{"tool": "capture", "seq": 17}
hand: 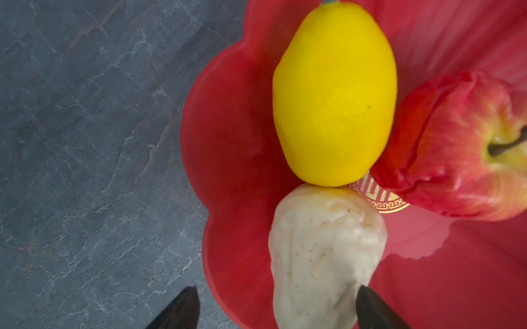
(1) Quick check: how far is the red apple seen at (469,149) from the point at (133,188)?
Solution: The actual distance between the red apple seen at (469,149) and the point at (133,188) is close to 21.9 cm.
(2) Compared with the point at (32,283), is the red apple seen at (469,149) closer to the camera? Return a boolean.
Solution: True
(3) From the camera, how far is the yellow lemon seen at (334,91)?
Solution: The distance from the camera to the yellow lemon seen at (334,91) is 8.9 cm.
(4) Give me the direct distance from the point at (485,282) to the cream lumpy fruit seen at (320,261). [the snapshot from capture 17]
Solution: The straight-line distance between the point at (485,282) and the cream lumpy fruit seen at (320,261) is 13.1 cm.
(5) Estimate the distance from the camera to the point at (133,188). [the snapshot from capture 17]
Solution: From where the picture was taken, the point at (133,188) is about 18.9 cm away.
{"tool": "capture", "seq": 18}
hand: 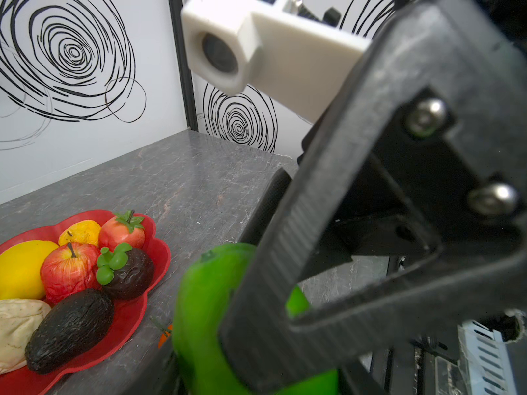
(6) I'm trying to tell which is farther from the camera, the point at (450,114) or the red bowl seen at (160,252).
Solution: Between the point at (450,114) and the red bowl seen at (160,252), the more distant from the lens is the red bowl seen at (160,252).
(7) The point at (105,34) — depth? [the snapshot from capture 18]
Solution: The range from the camera to the point at (105,34) is 55.5 cm.
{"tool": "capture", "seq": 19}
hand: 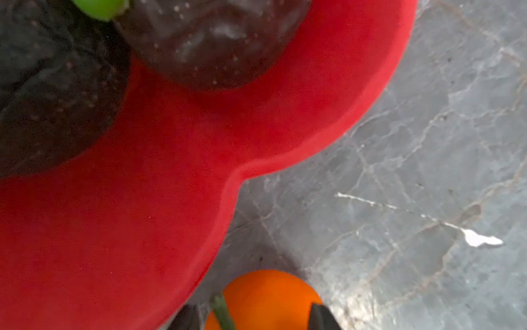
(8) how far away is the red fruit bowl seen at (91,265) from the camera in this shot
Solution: As far as I can tell, the red fruit bowl seen at (91,265) is 8.9 cm from the camera.
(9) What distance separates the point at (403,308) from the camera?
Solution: Along the camera's viewing axis, the point at (403,308) is 13.5 cm out.
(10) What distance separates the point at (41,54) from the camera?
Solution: As far as I can tell, the point at (41,54) is 7.5 cm from the camera.
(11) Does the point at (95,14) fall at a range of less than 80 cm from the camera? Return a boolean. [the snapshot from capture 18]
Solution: True
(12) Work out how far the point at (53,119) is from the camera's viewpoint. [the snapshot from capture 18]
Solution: The range from the camera to the point at (53,119) is 51.4 cm.
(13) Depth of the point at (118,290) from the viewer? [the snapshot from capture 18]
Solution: The depth of the point at (118,290) is 25.7 cm.
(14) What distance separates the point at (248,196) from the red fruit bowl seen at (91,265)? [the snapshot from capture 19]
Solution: Taking depth into account, the point at (248,196) and the red fruit bowl seen at (91,265) are 5.8 cm apart.
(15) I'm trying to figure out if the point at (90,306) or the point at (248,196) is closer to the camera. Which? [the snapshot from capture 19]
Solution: Out of the point at (90,306) and the point at (248,196), closest to the camera is the point at (90,306).
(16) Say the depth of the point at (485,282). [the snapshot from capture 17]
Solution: The distance between the lens and the point at (485,282) is 13.2 cm.
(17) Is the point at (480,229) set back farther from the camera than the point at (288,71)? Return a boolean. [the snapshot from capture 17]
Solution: True
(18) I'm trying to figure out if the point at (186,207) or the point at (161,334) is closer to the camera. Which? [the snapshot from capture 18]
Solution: Between the point at (186,207) and the point at (161,334), the lens is nearest to the point at (161,334).
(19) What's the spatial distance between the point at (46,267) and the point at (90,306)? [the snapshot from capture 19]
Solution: Measured in 3D, the distance from the point at (46,267) to the point at (90,306) is 1.8 cm.
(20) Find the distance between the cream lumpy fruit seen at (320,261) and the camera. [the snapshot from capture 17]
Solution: The cream lumpy fruit seen at (320,261) lies at roughly 9.5 cm from the camera.
